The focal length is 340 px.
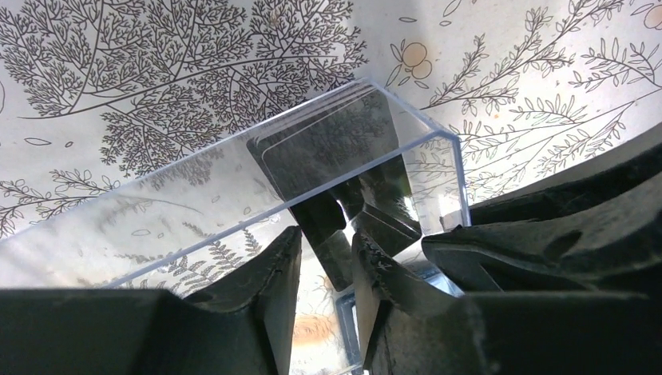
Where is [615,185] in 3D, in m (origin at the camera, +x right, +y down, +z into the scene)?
(0.062, -0.001, 0.074)

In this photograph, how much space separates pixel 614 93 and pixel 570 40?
0.140 feet

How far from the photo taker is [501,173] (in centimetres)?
18.2

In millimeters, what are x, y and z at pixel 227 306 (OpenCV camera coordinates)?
(-19, 22, 63)

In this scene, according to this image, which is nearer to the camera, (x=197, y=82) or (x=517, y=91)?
(x=197, y=82)

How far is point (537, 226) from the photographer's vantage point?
0.268 feet

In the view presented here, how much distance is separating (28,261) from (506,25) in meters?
0.252

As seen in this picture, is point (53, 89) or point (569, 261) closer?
point (569, 261)

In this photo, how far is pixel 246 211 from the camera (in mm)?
173

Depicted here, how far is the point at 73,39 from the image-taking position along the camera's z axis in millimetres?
121

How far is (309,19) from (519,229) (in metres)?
0.101

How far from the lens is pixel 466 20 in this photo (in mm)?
135

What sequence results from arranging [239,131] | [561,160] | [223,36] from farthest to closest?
[561,160], [239,131], [223,36]

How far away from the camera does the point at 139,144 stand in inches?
5.76

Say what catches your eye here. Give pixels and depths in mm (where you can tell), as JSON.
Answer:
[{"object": "credit cards", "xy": [326, 153], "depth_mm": 143}, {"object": "clear box", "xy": [230, 185]}]

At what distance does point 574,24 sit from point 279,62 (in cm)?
12.4

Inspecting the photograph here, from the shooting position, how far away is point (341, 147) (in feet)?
0.471

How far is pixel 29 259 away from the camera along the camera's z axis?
0.566ft
